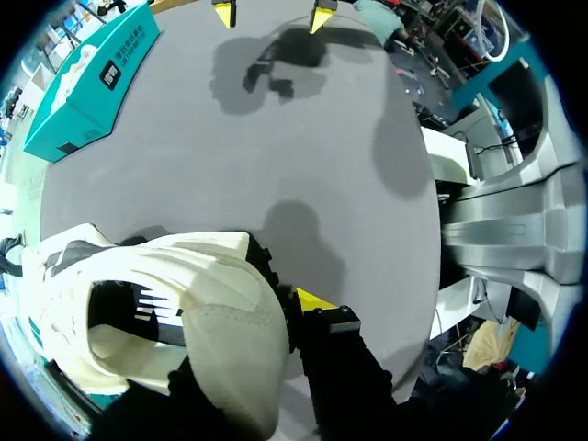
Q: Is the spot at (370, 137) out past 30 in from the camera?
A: no
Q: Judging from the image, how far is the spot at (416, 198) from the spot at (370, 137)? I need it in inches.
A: 5.1
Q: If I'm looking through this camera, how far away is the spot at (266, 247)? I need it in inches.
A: 9.8
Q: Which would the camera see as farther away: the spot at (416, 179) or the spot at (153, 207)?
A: spot at (416, 179)
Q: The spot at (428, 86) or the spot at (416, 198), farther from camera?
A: spot at (428, 86)
